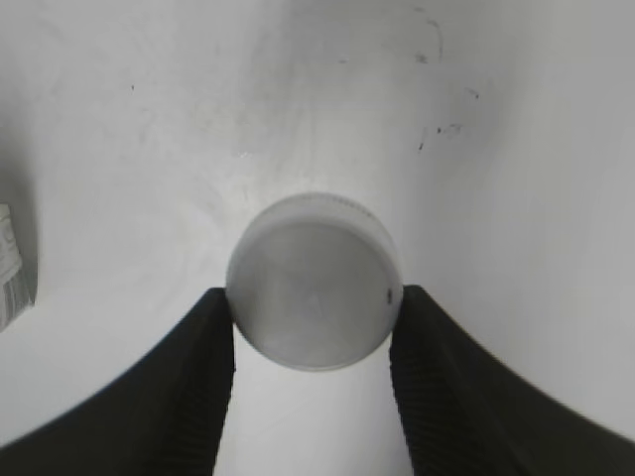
Question: Does the spot at pixel 357,250 lie farther from the camera than the spot at pixel 49,66?
Answer: no

Question: Does the spot at pixel 314,422 lie farther from the camera than the spot at pixel 209,220?
Answer: yes

Question: Does the spot at pixel 602,406 lie farther from the camera than the spot at pixel 514,86?
Answer: yes

Question: Depth reading at the spot at pixel 167,57 in mm?
Answer: 195

Question: Based on this photo, what's the distance between the spot at pixel 49,66 and the spot at pixel 602,406 in mm?
Answer: 301

